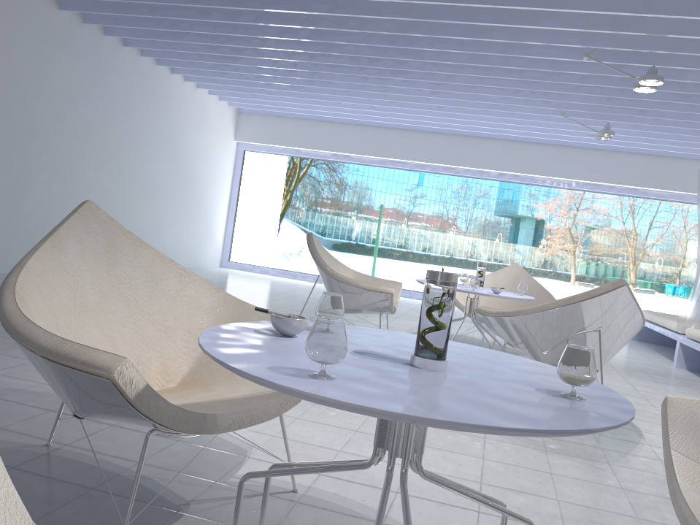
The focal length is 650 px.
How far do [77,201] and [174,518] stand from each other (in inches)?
224

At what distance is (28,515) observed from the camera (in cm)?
79

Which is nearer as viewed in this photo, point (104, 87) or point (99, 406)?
point (99, 406)

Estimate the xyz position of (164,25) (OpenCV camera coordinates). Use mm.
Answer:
(-1751, -2233, 6082)

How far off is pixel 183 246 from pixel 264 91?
7.89 ft

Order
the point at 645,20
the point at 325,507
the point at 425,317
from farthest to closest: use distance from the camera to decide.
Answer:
the point at 645,20
the point at 325,507
the point at 425,317

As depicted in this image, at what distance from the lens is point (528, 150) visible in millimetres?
9085

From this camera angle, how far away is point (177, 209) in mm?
8677

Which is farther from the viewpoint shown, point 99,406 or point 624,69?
point 624,69

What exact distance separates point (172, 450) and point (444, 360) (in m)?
1.21

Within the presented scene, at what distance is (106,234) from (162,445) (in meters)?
0.71

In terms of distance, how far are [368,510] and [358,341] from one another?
669mm

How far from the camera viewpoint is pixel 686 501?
1.39 m

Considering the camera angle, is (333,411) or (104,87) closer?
(333,411)

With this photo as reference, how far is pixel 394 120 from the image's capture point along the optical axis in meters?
9.13

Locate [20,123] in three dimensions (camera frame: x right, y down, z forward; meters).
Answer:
(-2.92, -1.23, 5.70)

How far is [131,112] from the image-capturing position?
731 centimetres

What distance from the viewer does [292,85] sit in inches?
302

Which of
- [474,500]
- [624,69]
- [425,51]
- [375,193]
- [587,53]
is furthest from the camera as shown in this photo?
[375,193]

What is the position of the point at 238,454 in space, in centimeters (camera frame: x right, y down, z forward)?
(-37, 63, 213)

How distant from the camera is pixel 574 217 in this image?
34.9 feet

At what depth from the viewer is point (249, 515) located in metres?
1.70

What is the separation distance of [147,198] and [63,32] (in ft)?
7.59
